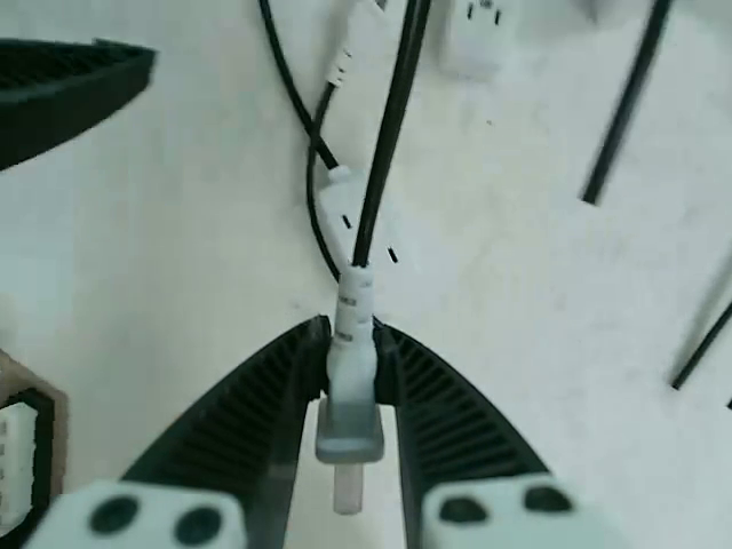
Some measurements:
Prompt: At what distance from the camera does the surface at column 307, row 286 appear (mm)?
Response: about 241 millimetres

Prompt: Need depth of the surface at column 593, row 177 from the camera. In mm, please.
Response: about 240 millimetres

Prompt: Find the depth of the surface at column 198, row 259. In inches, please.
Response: about 9.5 inches

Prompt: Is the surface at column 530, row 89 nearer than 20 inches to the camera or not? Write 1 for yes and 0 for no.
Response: 1

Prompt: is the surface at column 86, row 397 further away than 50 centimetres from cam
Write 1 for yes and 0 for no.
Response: 0

